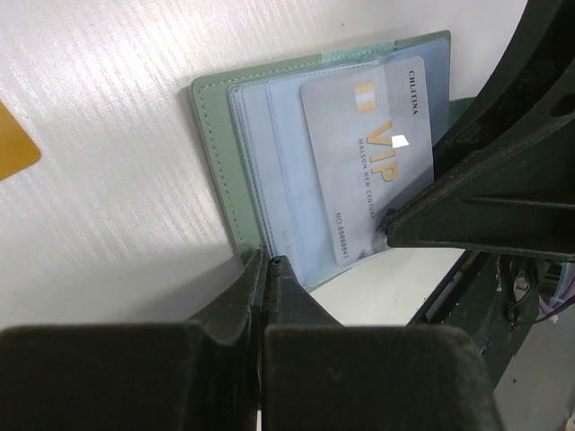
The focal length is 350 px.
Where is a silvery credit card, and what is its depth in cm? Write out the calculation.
Position in the image: (366, 114)
Opposite edges: (318, 173), (431, 150)
Size in the image = sqrt((431 - 318)^2 + (173 - 150)^2) = 115 px
Physical size: about 5.4 cm
Distance from the camera = focal length * physical size / size in the image = 350 * 5.4 / 115 = 16.4 cm
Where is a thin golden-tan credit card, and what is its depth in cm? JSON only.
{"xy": [19, 152], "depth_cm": 10.1}
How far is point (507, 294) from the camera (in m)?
0.32
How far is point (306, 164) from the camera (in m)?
0.15
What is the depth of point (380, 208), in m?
0.17
